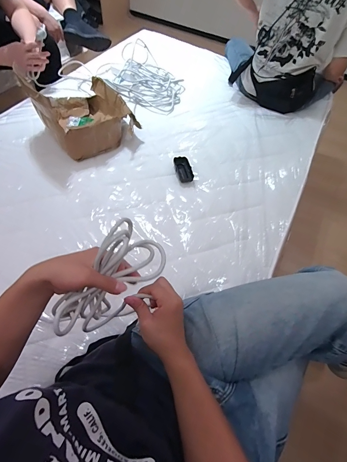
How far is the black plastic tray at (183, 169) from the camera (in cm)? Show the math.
Edges: (179, 156), (187, 183)
True size ~ 9.7 cm
Size in pixels = sqrt((187 - 179)**2 + (183 - 156)**2) = 28 px
Focal length ~ 260 px
Depth = focal length * true size / size in pixels = 260 * 9.7 / 28 = 90.1 cm
